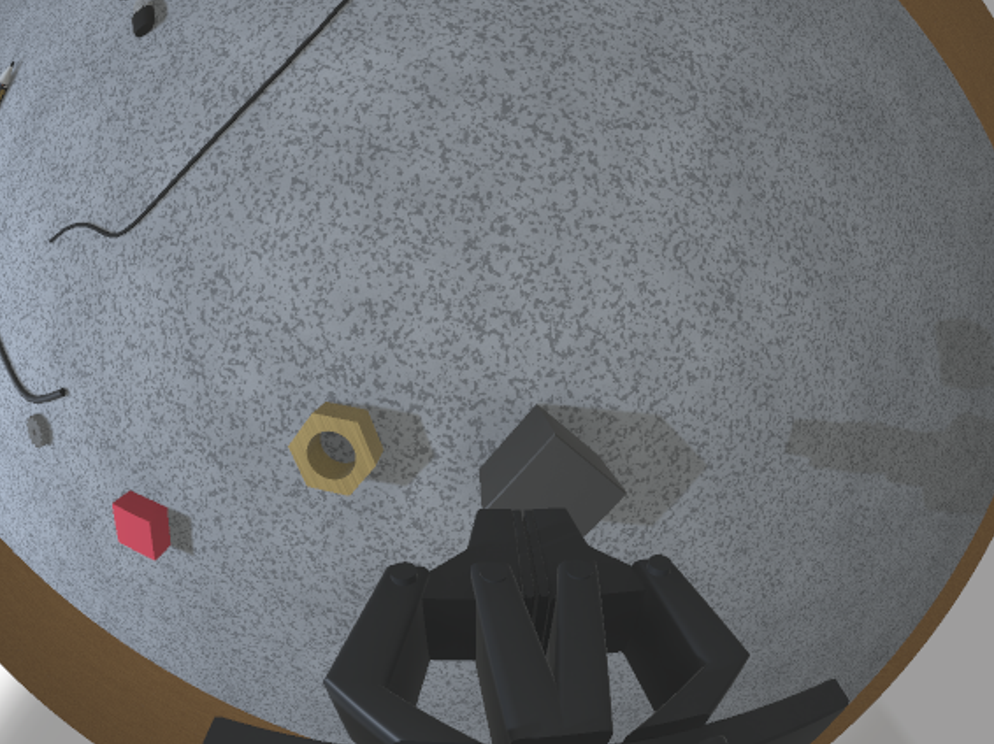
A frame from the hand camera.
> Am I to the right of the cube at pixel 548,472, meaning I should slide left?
No.
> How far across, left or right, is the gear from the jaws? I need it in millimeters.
left by 343
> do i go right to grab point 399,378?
No.
